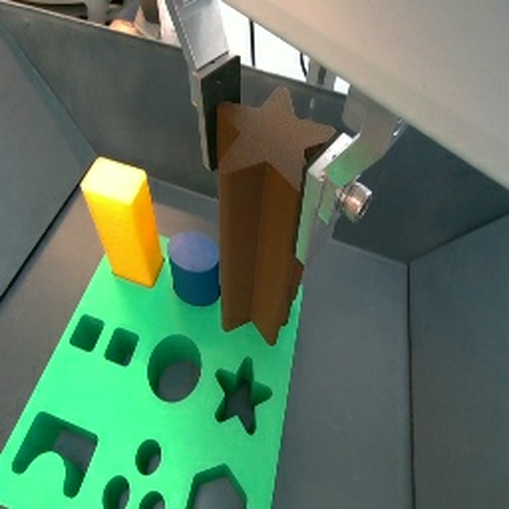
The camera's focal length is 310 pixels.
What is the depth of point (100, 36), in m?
0.41
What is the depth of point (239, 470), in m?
0.27
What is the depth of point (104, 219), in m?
0.29
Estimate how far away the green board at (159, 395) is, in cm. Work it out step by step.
Real span ≈ 22.8 cm
Edge pixels: (42, 378), (282, 414)
Span in pixels = √((282 - 42)² + (414 - 378)²) = 243 px
Depth = focal length × real span / span in pixels = 310 × 22.8 / 243 = 29.1 cm
